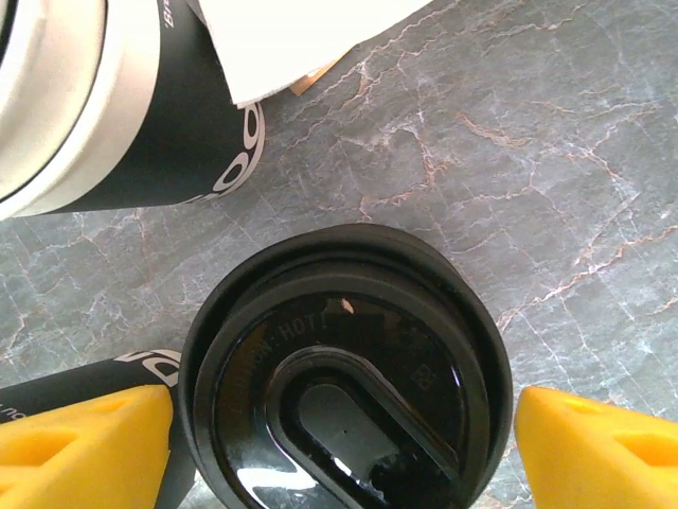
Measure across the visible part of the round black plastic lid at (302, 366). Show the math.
Physical size: about 8.6 cm
Opposite edges: (182, 366), (507, 366)
Size in the image = 507 - 182 = 325 px
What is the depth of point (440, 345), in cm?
9.9
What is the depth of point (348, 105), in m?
0.177
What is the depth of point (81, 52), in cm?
7.2
